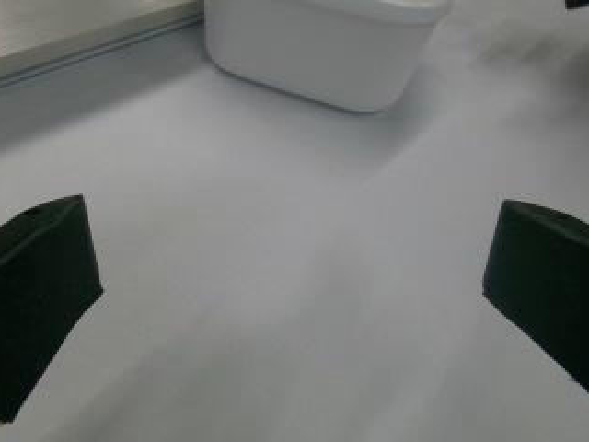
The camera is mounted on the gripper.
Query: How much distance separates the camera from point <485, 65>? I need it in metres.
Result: 0.299 metres.
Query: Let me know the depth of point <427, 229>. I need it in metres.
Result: 0.184 metres.
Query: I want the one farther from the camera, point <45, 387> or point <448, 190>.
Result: Point <448, 190>.
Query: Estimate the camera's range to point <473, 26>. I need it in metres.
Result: 0.340 metres.
